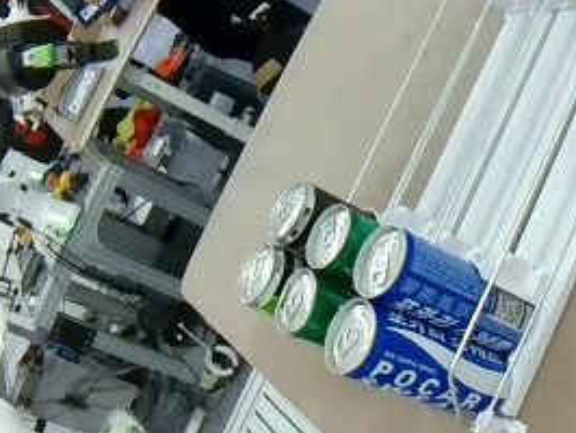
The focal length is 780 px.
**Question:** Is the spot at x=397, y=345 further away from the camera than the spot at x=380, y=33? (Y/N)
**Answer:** N.

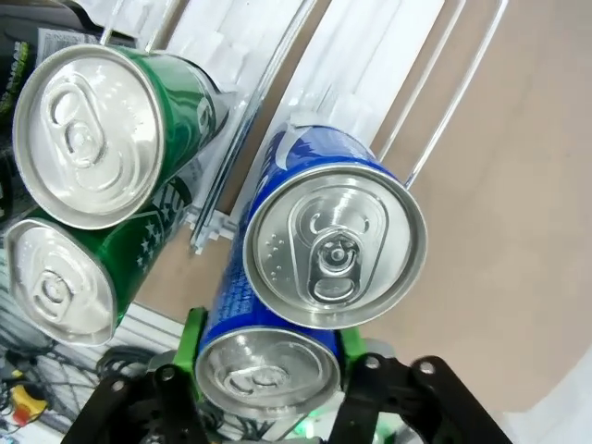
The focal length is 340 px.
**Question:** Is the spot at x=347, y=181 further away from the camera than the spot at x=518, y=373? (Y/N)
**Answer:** N.

